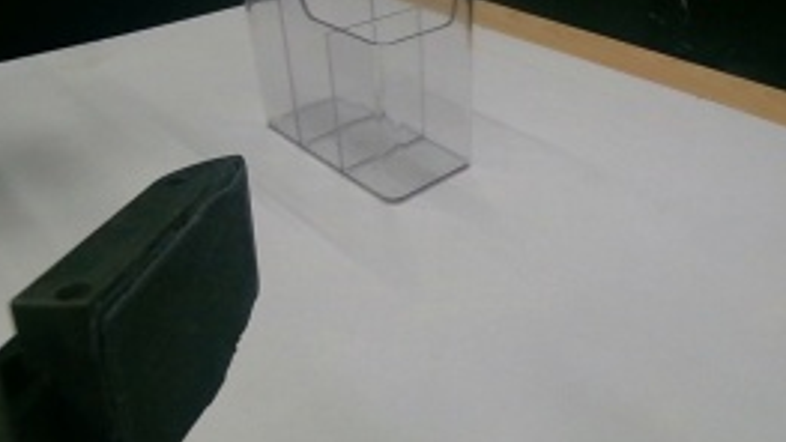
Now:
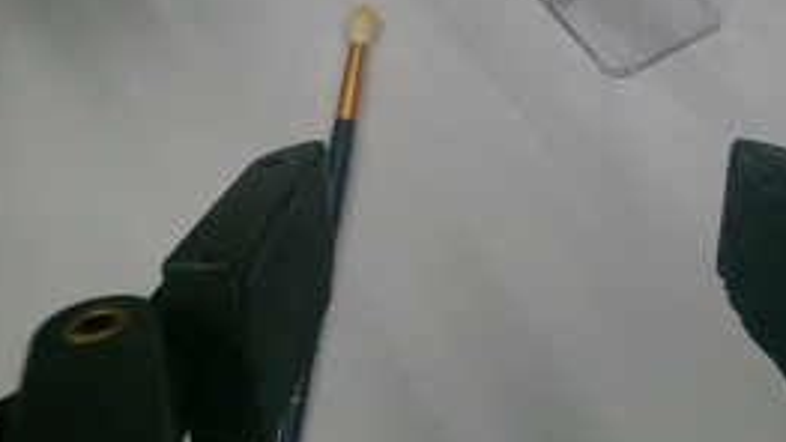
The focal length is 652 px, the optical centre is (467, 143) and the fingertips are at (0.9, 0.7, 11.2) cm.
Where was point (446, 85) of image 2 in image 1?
[263, 229]
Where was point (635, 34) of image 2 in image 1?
[405, 177]
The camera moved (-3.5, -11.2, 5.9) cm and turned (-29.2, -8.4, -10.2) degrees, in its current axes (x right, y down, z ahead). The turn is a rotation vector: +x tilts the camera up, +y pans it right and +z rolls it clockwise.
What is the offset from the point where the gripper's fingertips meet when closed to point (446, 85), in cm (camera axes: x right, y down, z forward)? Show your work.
Same point in image 1: (263, 229)
Lens distortion: small
With the camera's turn undone = (263, 229) rotated by (29.2, 8.4, 10.2) degrees = (372, -144)
Shift in y = -144 − 85 = -229 px
Pixels from centre = -144 − 143 = -287 px
Depth = (focal length × move down − pixels from centre × move ahead) / shift = (652 × (-11.2) − (-287) × 5.9) / (-229) = (-7302.4 − (-1693.3)) / (-229) = -5609.1 / (-229) = 24.5 cm
Right of the camera = (x − centre x) × depth / focal length = (446 − 467) × 24.5 / 652 = -0.8 cm
Down from the camera = (y − centre y) × depth / focal length = (85 − 143) × 24.5 / 652 = -2.2 cm
Offset = (right, down, depth) − fingertips = (-0.8, -2.2, 24.5) − (0.9, 0.7, 11.2) = (-1.7, -2.9, 13.3) cm
If I closed now, would that point be between the fingertips? no
